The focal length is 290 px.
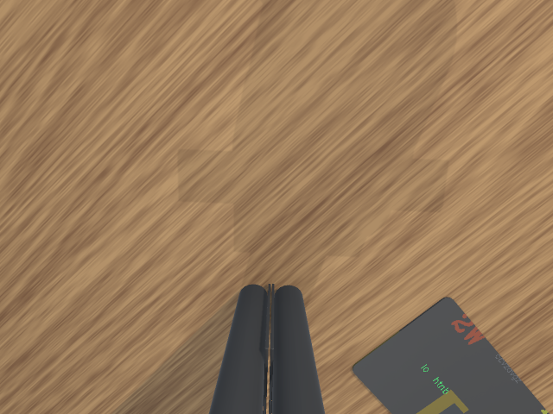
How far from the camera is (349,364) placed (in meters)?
0.131

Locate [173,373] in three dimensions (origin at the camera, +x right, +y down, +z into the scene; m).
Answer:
(-0.047, 0.076, 0.134)

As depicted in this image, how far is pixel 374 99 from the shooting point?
112 mm

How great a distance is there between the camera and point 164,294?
0.127m

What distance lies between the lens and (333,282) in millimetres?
125

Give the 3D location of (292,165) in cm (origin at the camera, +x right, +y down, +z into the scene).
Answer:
(0.6, -1.7, 11.7)

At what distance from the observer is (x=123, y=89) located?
0.369ft

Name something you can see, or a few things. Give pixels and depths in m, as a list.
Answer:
- card (443, 369): 0.130 m

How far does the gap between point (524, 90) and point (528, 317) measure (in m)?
0.094

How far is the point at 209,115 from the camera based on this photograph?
0.373ft

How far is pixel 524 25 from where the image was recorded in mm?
107

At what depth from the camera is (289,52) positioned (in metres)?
0.109
